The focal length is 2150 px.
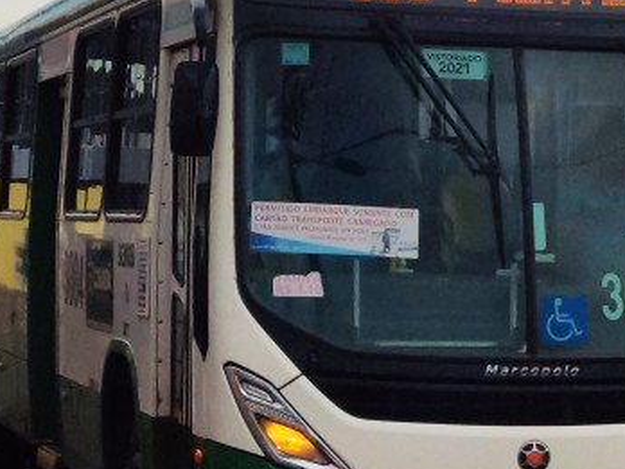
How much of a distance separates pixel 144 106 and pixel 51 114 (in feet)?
10.2

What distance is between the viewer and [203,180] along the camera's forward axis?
8.90 meters

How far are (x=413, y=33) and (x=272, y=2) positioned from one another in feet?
1.94

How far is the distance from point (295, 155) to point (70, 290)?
3683 millimetres

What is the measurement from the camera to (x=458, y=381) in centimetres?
847

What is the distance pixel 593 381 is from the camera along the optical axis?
28.2 feet

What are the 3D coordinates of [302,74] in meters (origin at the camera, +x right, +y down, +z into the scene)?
(-0.04, -0.65, 8.77)

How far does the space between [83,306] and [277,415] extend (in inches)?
138

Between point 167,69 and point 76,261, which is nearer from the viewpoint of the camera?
point 167,69

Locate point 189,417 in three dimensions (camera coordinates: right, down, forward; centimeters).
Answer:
(-52, 77, 903)

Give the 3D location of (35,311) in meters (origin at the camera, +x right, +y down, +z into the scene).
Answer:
(-1.72, 0.48, 13.43)

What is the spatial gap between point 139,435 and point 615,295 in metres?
2.56

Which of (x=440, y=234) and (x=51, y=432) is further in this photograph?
(x=51, y=432)

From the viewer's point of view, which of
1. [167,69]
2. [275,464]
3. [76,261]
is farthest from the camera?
[76,261]

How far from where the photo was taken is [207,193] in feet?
28.9

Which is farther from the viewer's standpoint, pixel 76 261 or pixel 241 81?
pixel 76 261

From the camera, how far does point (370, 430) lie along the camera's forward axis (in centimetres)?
842

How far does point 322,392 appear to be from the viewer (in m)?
8.43

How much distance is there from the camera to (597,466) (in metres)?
8.57

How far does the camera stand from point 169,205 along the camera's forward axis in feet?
31.6

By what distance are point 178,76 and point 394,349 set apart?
140cm

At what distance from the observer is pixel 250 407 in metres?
8.47

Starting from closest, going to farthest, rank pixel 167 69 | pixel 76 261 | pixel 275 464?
pixel 275 464 → pixel 167 69 → pixel 76 261
